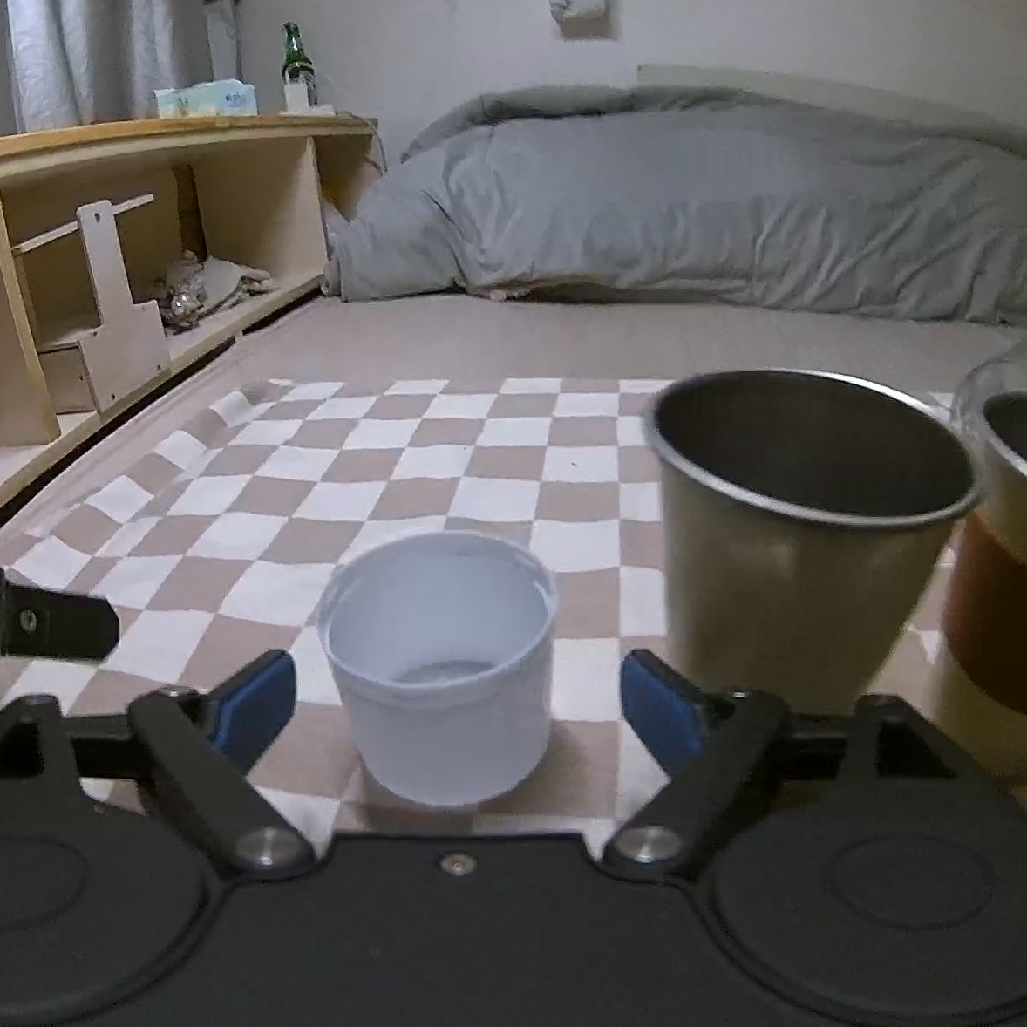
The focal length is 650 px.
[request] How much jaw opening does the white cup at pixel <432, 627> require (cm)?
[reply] 5.7 centimetres
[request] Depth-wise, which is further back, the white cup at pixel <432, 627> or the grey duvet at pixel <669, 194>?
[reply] the grey duvet
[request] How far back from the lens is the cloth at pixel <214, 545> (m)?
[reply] 0.304 metres
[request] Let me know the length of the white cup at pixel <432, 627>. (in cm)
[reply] 8.3 centimetres
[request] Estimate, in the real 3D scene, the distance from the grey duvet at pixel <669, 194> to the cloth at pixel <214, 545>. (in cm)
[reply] 89.2 centimetres
